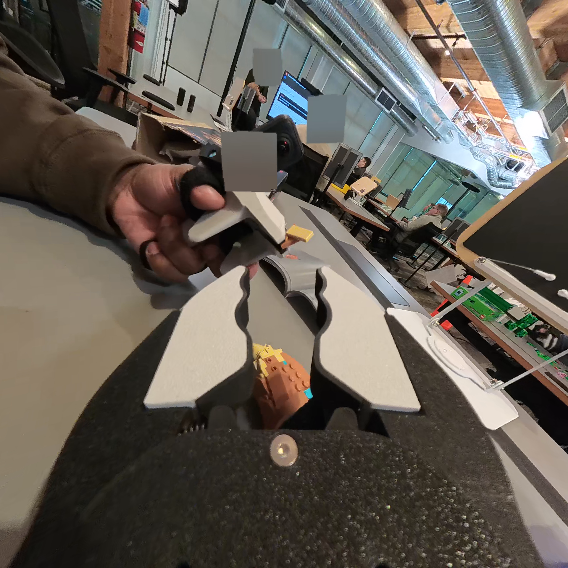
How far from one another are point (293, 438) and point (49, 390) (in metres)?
0.17

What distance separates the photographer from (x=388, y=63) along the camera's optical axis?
449.5 centimetres

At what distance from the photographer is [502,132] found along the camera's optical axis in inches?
182.13

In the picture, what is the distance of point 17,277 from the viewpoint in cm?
17.8

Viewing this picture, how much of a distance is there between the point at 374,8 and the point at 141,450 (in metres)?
5.66

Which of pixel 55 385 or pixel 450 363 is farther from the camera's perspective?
pixel 450 363

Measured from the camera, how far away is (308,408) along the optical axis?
15.5 cm

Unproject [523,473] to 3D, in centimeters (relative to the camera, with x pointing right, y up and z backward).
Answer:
(29.1, -23.0, -29.0)

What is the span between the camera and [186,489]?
0.145ft

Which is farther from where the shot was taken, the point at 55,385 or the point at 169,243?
the point at 169,243

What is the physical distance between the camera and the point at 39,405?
131 mm

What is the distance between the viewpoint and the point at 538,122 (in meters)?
3.14

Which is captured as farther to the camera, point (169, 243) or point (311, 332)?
point (311, 332)

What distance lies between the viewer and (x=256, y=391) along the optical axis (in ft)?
0.59

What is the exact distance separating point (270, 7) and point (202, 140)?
6741mm

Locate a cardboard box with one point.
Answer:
(160,131)

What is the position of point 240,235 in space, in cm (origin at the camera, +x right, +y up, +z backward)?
(-3.6, 4.1, -20.2)
